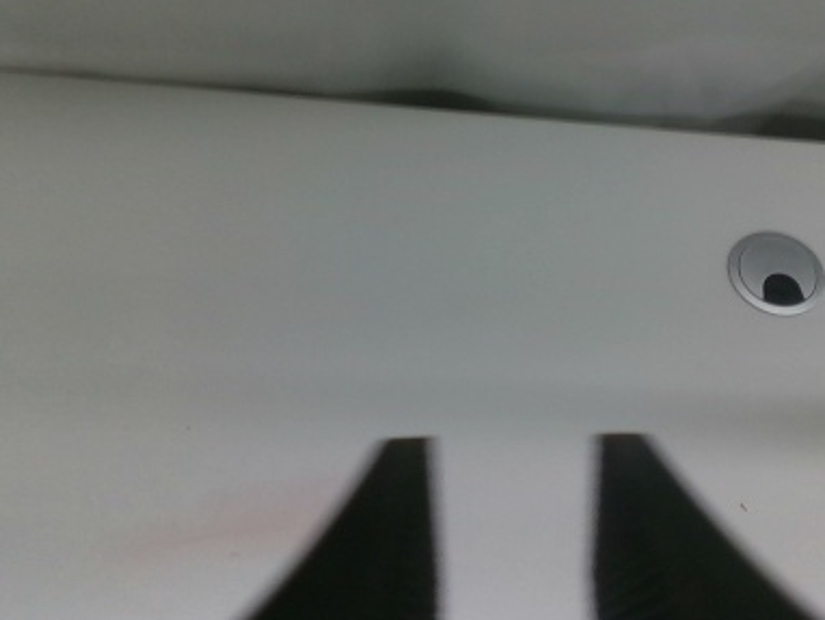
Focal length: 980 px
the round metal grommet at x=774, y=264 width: 0.056 m.
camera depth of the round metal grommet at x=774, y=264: 0.588 m.
